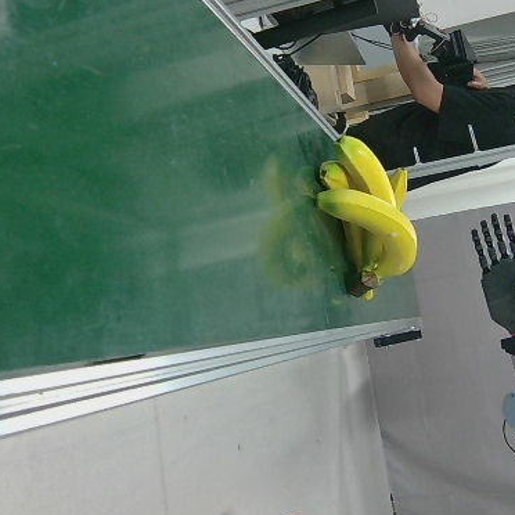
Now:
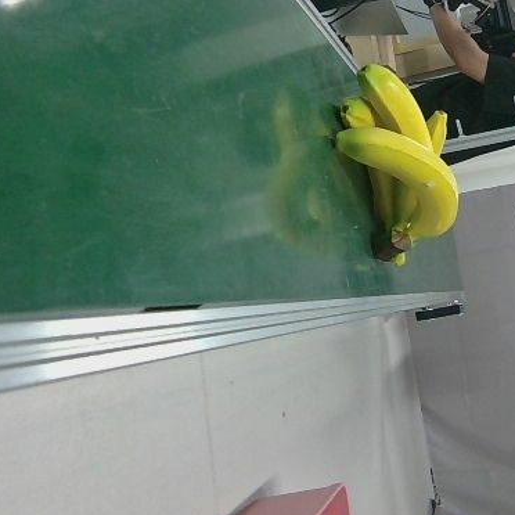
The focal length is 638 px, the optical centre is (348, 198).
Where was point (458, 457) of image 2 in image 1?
[418, 482]
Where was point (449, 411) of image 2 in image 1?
[408, 436]
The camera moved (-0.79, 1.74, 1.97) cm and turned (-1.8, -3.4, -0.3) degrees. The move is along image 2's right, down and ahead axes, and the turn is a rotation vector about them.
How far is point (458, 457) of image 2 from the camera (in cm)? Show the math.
In image 1: (418, 482)
Lens distortion: small
Corrected for the turn = (418, 482) rotated by (1.8, 3.4, 0.3) degrees = (454, 461)
Parallax in x = 454 − 458 = -4 px, too small to triangulate
Depth by eye ≈ 158.1 cm
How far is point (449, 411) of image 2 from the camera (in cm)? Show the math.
In image 1: (408, 436)
Lens distortion: small
Corrected for the turn = (408, 436) rotated by (1.8, 3.4, 0.3) degrees = (444, 415)
Parallax in x = 444 − 449 = -5 px, too small to triangulate
Depth by eye ≈ 160.2 cm
